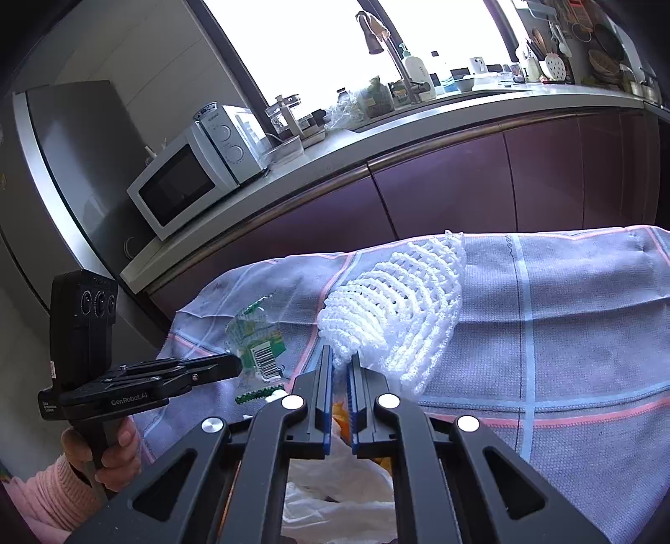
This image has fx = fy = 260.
- Length of the straight line joining the surface at (156, 231) and the white microwave at (189, 176) in cm?
- 25.0cm
- how far away is the white microwave at (189, 176) from the camera in this shot
I need it in cm.
- 62.6cm
- Tell me how far into the scene the surface at (242, 222) sits, measured from the camera. I need it in cm.
- 53.8cm
- Looking at this photo, what's the depth of the surface at (546, 189) in cm?
- 48.6cm
- Please identify which of the surface at (320, 143) and the surface at (465, 168) is nearest the camera.
- the surface at (465, 168)
